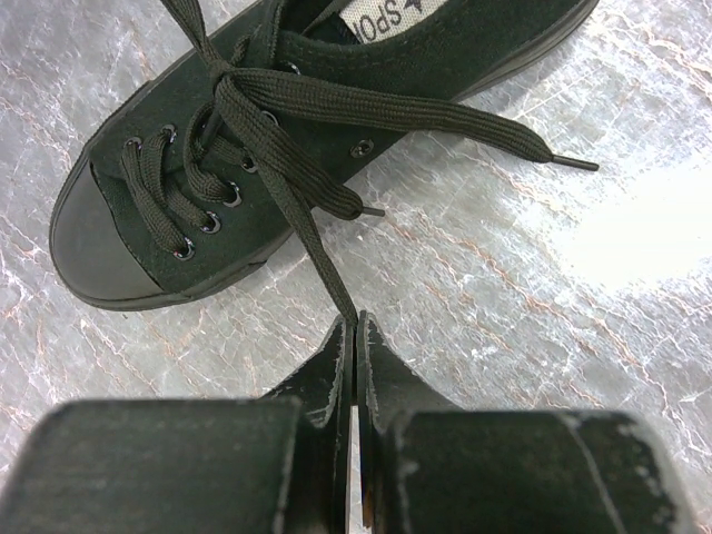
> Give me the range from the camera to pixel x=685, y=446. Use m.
Around 0.169m.
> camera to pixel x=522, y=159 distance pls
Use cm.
About 16.7cm.
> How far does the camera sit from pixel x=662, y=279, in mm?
160mm from the camera.
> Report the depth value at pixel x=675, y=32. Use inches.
It's roughly 5.7in from the lens.
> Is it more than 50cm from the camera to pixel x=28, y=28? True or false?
False.
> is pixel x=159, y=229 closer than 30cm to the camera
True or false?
True.
